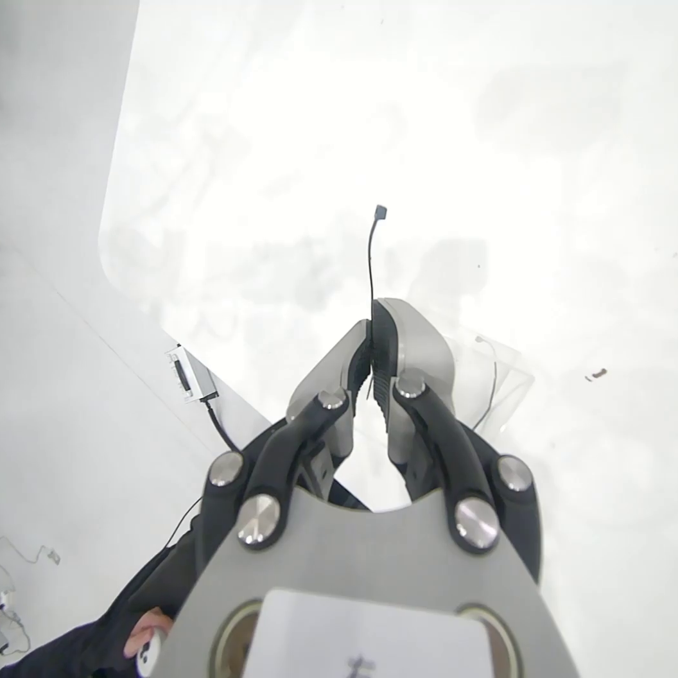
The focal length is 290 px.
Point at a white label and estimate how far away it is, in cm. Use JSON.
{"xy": [304, 634], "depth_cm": 4.5}
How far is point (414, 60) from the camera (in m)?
0.19
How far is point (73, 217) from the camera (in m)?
1.46
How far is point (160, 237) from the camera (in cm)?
29.8
